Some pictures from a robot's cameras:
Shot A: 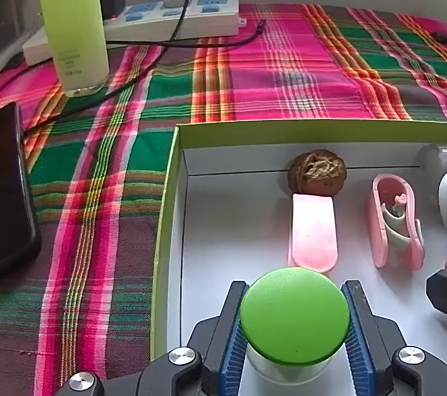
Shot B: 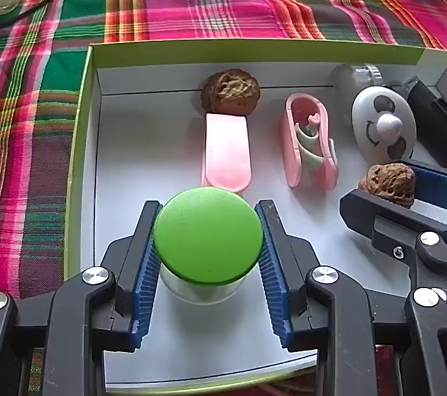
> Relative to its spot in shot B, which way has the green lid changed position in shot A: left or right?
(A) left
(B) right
B
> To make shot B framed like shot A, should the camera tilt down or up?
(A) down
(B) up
B
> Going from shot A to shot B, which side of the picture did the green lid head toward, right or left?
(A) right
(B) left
B
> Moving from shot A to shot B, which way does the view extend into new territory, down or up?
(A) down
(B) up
A
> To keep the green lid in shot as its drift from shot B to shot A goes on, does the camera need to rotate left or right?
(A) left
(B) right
B
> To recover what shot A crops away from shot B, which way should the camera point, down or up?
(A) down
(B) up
A
